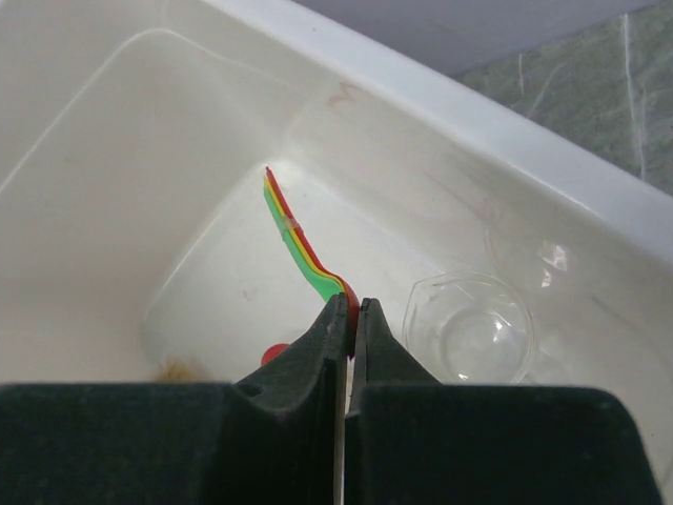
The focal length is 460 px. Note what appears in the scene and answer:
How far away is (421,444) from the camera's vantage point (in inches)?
1.19

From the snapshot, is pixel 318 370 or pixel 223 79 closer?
pixel 318 370

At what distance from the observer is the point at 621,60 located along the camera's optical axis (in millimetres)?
273

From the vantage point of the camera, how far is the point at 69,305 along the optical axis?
0.983 feet

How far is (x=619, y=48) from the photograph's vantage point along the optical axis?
0.276m

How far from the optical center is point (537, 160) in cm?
9.9

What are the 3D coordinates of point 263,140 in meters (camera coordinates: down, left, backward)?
(-0.076, 0.049, -0.316)

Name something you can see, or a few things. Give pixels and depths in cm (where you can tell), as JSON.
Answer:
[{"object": "white tub", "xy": [550, 158], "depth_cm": 9.8}, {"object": "clear cup", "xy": [468, 328]}]

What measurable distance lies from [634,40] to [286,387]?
0.320m

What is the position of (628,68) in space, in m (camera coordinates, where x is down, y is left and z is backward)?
(-0.115, -0.183, -0.270)

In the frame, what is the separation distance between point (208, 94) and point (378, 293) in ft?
0.509

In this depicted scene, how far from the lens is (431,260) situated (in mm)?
278

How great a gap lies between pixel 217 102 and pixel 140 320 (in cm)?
17.7

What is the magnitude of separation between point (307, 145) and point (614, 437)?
0.943 ft

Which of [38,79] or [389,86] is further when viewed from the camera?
[38,79]

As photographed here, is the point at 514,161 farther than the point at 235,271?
No

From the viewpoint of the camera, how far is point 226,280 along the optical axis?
0.337 meters

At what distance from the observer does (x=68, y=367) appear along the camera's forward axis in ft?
0.934
